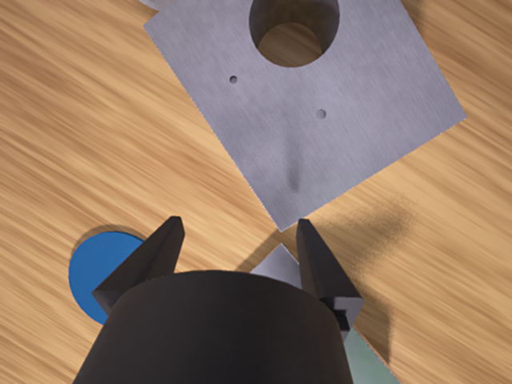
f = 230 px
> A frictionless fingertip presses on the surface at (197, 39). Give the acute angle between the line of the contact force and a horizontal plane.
~90°.
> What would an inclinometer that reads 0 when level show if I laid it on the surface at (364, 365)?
~25°.
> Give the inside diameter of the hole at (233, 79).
~0.5 centimeters.
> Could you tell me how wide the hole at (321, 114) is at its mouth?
~0.6 centimeters.
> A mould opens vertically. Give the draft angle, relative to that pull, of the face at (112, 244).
~90°.
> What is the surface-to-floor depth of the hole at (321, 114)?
~0.3 centimeters.
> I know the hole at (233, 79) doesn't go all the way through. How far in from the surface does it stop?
~0.4 centimeters.
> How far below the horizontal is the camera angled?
~81°.
